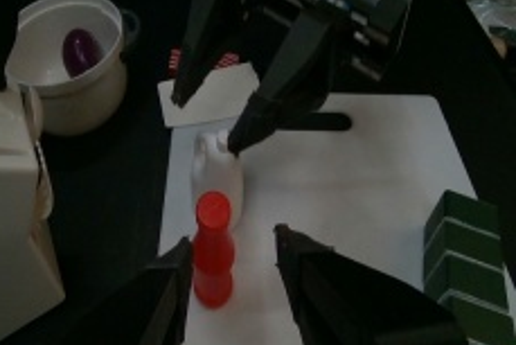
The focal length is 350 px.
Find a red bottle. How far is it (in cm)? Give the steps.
Position in the image: (215, 253)
Edges: (214, 192), (214, 307)
Apparent size = 307 − 192 = 115 px
Physical size ≈ 8.0 cm
Distance = focal length × physical size / apparent size = 350 × 8.0 / 115 = 24.3 cm
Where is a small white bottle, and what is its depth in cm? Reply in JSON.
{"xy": [215, 167], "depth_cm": 26.5}
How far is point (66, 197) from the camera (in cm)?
32.9
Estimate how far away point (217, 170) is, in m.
0.266
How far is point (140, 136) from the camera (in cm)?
36.5
